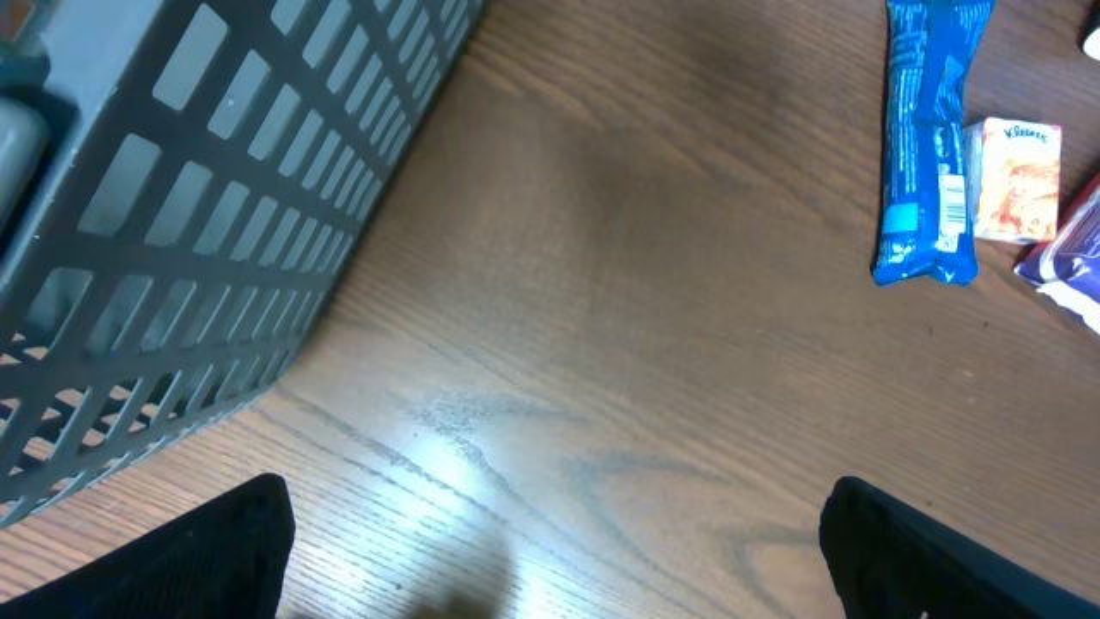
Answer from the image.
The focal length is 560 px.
**Question:** The orange snack packet at (1014, 148) is the goal: which vertical direction on screen gets the blue packet at (937, 26) there?
(A) up
(B) down
**Answer:** B

**Question:** Identify the direction, left or right, in which the blue packet at (937, 26) must move to be horizontally centred in the picture.
(A) left
(B) right
**Answer:** A

